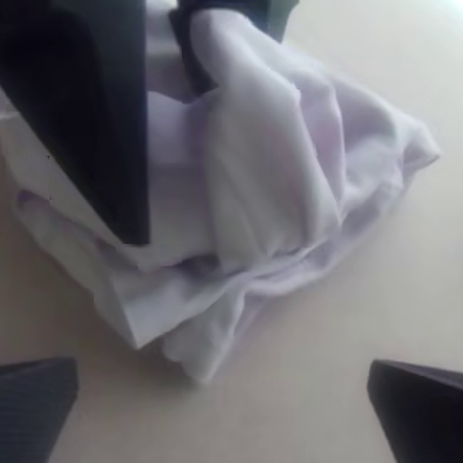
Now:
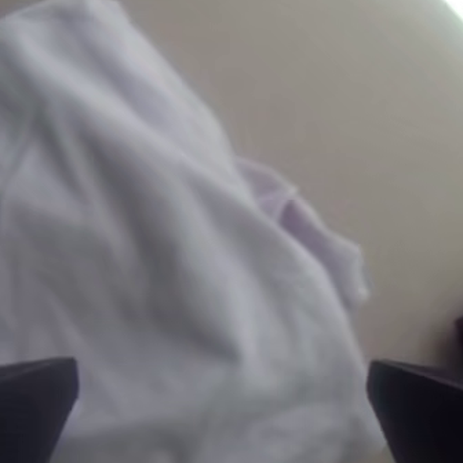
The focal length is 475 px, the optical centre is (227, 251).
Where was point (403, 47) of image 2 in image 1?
[421, 24]
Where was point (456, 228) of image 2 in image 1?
out of view
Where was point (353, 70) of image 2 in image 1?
[384, 36]
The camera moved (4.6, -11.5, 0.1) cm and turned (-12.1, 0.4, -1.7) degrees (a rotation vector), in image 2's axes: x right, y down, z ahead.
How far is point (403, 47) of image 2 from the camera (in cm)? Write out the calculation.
Same point in image 1: (421, 24)
Lens distortion: too large to triangulate
Estimated depth ≈ 31.0 cm
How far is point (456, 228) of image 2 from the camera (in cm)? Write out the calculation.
Same point in image 1: out of view, so can't triangulate
Estimated depth ≈ 28.1 cm
